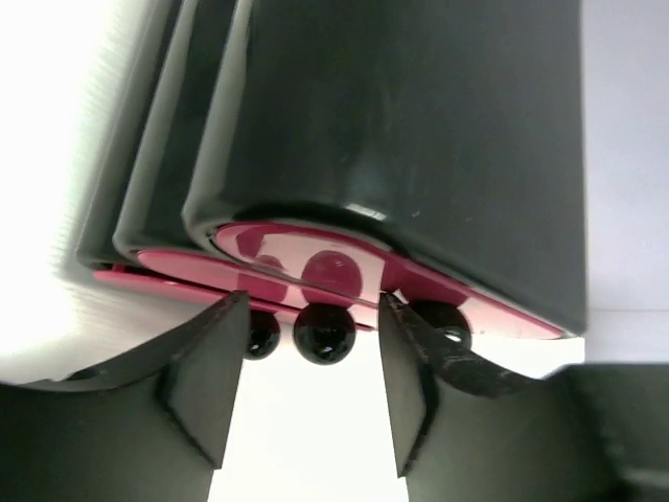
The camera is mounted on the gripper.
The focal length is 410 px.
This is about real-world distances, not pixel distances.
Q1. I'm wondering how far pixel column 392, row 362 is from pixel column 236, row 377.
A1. around 0.051 m

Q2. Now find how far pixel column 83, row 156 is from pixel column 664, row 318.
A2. around 0.925 m

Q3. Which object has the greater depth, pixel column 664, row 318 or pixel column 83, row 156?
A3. pixel column 664, row 318

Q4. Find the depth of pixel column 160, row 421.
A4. around 0.070 m

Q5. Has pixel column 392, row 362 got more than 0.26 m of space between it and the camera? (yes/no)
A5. no

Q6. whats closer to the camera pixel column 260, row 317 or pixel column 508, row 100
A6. pixel column 508, row 100

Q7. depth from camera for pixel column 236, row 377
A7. around 0.128 m

